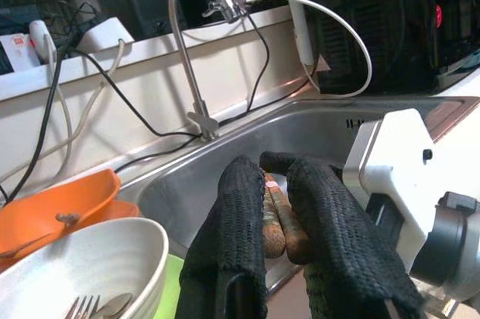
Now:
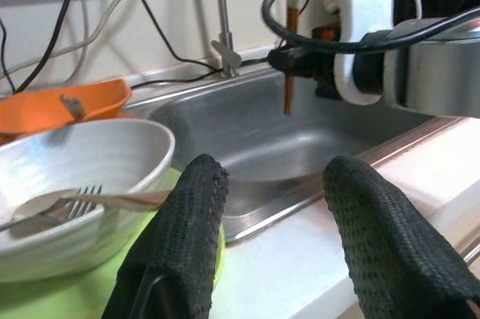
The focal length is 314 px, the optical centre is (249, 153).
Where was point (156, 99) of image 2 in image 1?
[144, 176]
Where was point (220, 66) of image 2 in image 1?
[199, 131]
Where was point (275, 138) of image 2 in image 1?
hidden
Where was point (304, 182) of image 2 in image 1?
hidden
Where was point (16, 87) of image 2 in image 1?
[8, 194]
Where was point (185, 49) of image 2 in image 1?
[164, 124]
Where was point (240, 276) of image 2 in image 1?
out of view
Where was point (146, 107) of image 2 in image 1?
[136, 187]
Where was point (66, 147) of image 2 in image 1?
[67, 256]
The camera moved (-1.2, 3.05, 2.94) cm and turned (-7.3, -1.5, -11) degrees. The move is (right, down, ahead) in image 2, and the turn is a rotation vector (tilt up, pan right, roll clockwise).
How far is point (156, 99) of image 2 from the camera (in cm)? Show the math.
In image 1: (144, 176)
Lens distortion: small
With the camera's turn undone = (144, 176) rotated by (7.3, 1.5, 11) degrees = (154, 117)
Shift in y = 117 - 99 = 18 px
Pixels from centre = 117 - 153 = -36 px
Depth = (focal length * move down - pixels from centre * move ahead) / shift = (314 * 3.05 - (-36) * 2.94) / 18 = (957.7 - (-105.84)) / 18 = 1063.54 / 18 = 59.1 cm
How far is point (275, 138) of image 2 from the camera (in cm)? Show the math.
In image 1: hidden, so can't triangulate
Depth by eye: about 74.2 cm
